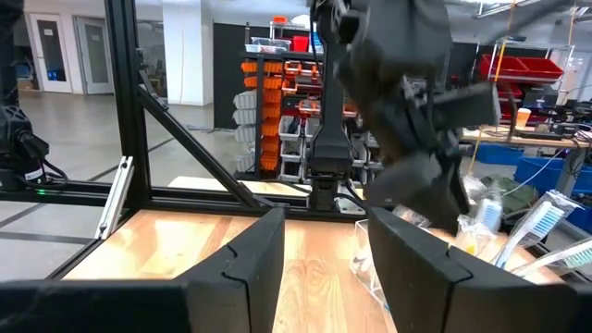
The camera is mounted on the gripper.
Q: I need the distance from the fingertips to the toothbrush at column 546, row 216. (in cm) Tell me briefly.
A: 25.6 cm, roughly.
